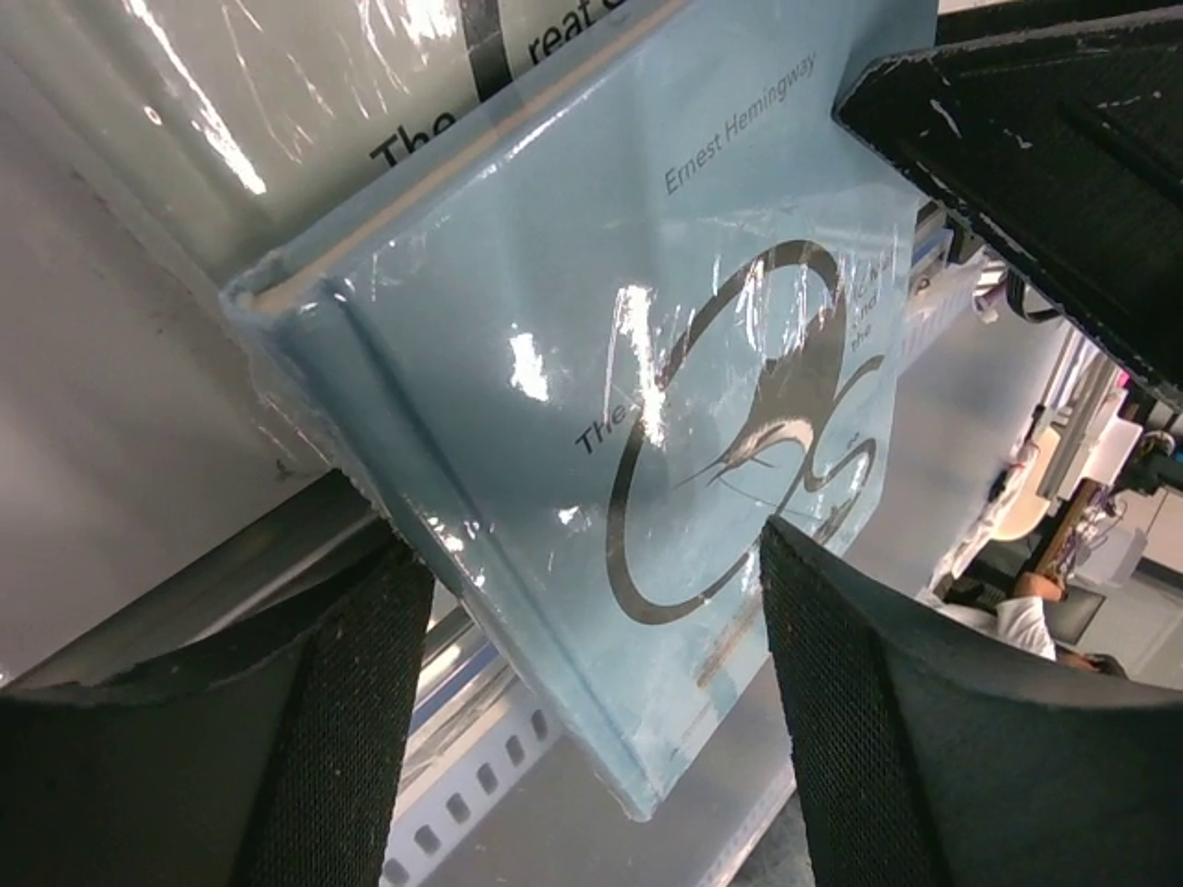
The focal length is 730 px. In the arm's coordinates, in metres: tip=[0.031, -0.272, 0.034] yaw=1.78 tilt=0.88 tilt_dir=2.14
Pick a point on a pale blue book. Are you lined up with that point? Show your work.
Pale blue book: at (594, 342)
Going straight down, the gripper lands at: (593, 535)
Error right in the picture: about -0.008 m
Error up in the picture: about 0.050 m
Picture right, in the arm's axes = (cos(yaw), sin(yaw)) = (cos(1.78), sin(1.78)) = (-0.208, 0.978)
Picture up, in the arm's axes = (-sin(yaw), cos(yaw)) = (-0.978, -0.208)
Move = error right * picture right + error up * picture up = -0.008 * (-0.208, 0.978) + 0.050 * (-0.978, -0.208) = (-0.047, -0.018) m
Target = tip + move = (0.031, -0.272) + (-0.047, -0.018) = (-0.016, -0.290) m
Distance to move = sqrt((-0.047)^2 + (-0.018)^2) = 0.050 m
Lined up (within 0.02 m)? 0.050 >= 0.02, so no
